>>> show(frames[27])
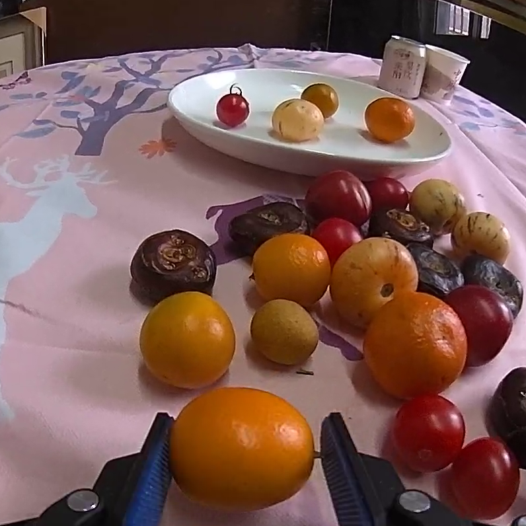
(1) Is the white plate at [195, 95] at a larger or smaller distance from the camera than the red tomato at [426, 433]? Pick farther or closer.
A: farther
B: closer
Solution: A
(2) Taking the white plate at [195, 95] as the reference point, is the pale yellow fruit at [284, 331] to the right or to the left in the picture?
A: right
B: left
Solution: A
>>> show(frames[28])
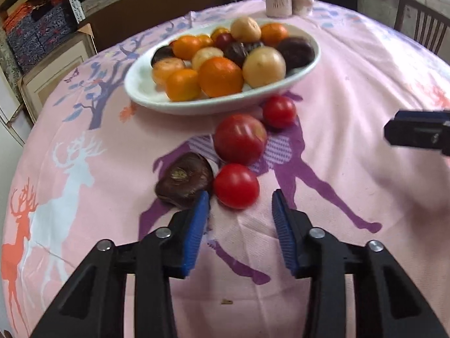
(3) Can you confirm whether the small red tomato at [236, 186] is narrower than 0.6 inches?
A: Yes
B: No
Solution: B
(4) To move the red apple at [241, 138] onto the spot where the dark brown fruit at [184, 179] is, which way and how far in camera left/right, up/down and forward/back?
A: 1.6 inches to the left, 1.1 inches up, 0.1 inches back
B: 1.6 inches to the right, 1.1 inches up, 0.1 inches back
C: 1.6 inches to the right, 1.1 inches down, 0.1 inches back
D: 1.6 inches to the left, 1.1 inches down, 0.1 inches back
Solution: D
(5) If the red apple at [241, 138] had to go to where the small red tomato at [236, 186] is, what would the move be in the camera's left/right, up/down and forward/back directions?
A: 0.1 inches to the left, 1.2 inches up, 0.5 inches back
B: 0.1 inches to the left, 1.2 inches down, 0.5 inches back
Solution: B
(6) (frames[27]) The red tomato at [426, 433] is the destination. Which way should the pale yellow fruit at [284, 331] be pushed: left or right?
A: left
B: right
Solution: B
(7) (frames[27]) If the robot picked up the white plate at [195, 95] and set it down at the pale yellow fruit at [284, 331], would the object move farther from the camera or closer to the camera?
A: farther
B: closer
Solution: B
